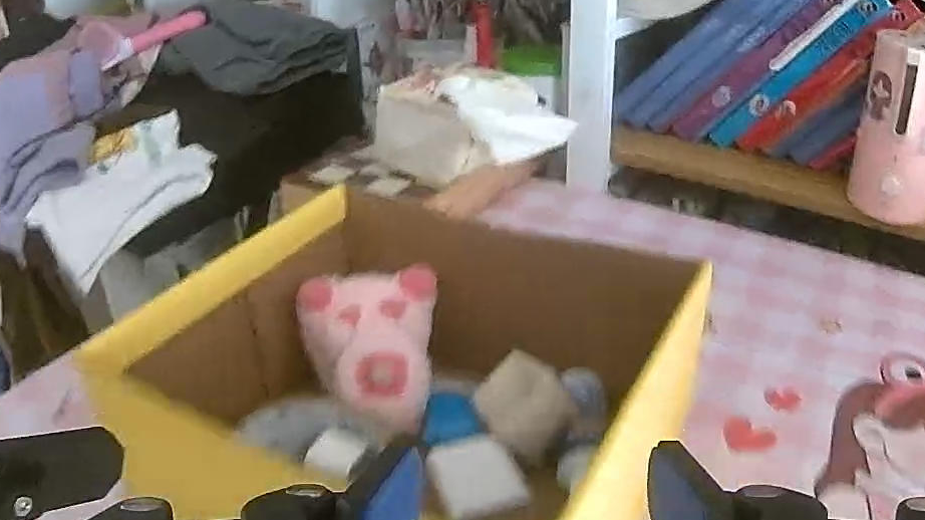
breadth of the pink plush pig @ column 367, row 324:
7.4 centimetres
